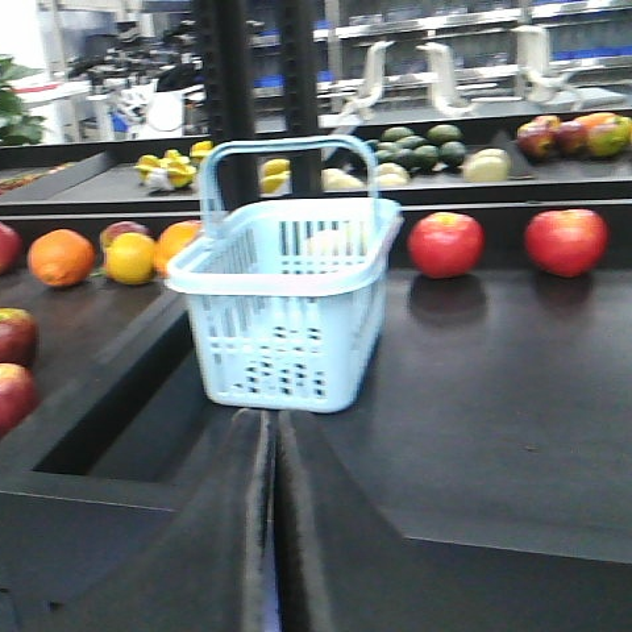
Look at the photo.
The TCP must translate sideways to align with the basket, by 1 cm left.
